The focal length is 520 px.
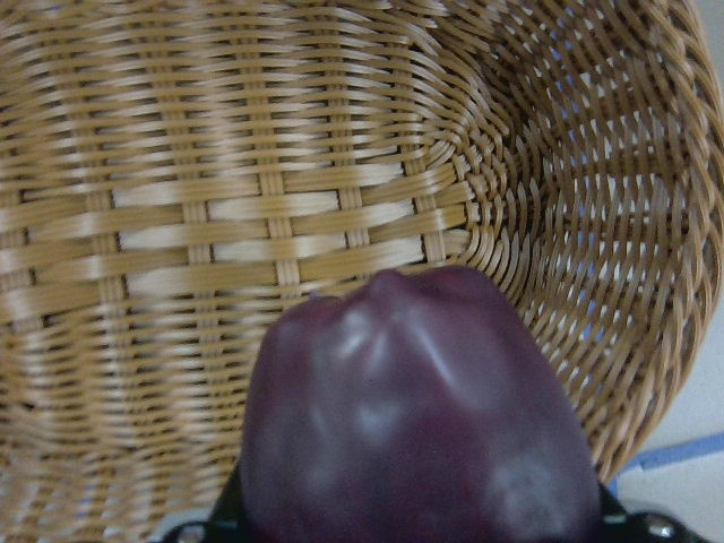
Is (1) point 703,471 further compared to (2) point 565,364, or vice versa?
(1) point 703,471

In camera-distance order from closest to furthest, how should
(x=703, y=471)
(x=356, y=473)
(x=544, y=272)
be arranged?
(x=356, y=473), (x=544, y=272), (x=703, y=471)

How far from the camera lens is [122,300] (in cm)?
20.2

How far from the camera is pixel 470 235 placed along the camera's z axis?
0.230m

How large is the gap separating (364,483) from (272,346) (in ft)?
0.139

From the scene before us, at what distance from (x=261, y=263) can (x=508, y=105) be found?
0.412 ft

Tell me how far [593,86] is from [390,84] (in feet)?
0.262

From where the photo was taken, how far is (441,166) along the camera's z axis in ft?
0.731

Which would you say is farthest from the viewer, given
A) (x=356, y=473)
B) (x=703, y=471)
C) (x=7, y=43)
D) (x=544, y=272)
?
(x=703, y=471)

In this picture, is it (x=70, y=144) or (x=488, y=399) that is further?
(x=70, y=144)

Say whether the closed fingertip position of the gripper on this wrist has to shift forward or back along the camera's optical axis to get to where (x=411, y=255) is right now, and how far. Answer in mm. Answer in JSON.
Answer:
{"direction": "forward", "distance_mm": 63}

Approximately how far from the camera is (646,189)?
0.200 meters

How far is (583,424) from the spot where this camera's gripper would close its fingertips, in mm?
78

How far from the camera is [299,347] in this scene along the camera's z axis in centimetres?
12.9

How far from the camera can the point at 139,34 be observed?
0.642ft

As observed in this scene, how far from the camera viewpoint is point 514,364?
0.124 meters

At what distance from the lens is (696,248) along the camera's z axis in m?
0.185

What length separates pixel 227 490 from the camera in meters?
0.123

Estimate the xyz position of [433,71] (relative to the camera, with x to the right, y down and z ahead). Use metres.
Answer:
(0.027, -0.083, 0.220)

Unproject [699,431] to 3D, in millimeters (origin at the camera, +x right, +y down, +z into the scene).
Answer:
(171, 85, 270)

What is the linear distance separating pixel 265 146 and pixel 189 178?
0.104 feet

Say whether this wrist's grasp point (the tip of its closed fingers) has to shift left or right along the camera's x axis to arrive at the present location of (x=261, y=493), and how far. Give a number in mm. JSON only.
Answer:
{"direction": "left", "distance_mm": 35}

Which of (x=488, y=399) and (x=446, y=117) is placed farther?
(x=446, y=117)

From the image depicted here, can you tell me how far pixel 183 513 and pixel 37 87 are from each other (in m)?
0.166

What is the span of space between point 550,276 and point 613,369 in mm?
50

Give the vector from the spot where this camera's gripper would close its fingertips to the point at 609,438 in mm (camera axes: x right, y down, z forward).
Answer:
(76, 1, 28)

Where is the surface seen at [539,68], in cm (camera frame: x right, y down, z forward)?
(7.0, -8.2, 21.4)
